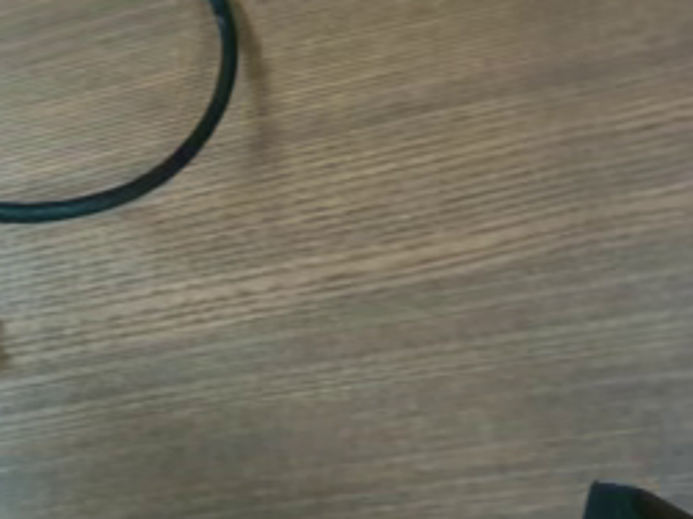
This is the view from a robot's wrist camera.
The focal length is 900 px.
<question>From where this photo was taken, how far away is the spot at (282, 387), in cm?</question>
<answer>27.9 cm</answer>
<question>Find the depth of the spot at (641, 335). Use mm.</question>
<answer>280 mm</answer>
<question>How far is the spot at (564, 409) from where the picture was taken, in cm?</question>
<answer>27.7 cm</answer>
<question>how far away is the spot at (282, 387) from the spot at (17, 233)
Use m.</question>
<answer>0.101 m</answer>
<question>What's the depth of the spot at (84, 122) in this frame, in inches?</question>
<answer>11.5 in</answer>
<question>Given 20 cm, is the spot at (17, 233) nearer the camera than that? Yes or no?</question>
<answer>No</answer>
